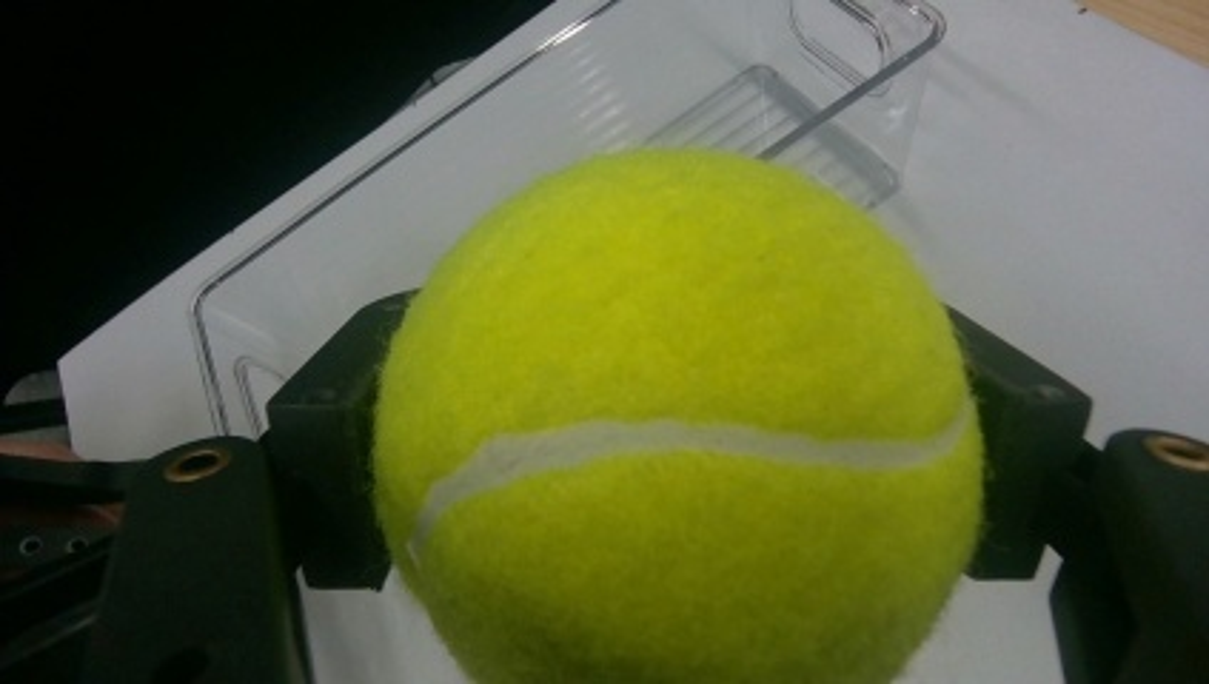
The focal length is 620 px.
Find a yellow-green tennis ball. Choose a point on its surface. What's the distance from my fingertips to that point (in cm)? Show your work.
Where the fingertips would meet: pixel (652, 377), depth ≈ 11.2 cm
Yellow-green tennis ball: pixel (677, 451), depth ≈ 5.5 cm
Forward = object depth - fingertip depth = 5.5 - 11.2 = -5.7 cm
Right of the fingertips ≈ -0.2 cm
Down from the fingertips ≈ 0.3 cm
Total distance = √(forward² + right² + down²) = √((-5.7)² + (-0.2)² + 0.3²) = 5.7 cm
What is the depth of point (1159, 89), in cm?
23.2
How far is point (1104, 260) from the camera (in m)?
0.213
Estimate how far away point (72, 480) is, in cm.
17.5
